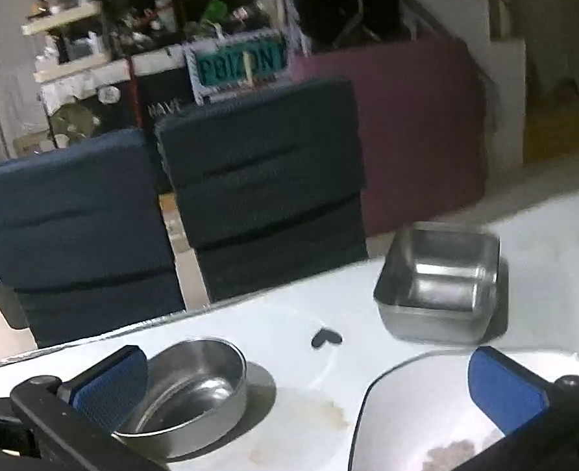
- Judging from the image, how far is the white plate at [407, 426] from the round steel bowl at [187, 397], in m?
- 0.178 metres.
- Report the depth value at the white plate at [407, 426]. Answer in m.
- 0.328 metres.
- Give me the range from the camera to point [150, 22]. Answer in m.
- 1.801 metres.
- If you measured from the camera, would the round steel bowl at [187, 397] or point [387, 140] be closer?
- The round steel bowl at [187, 397].
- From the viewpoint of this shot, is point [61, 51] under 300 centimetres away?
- Yep.
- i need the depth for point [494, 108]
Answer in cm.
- 221.2 centimetres.
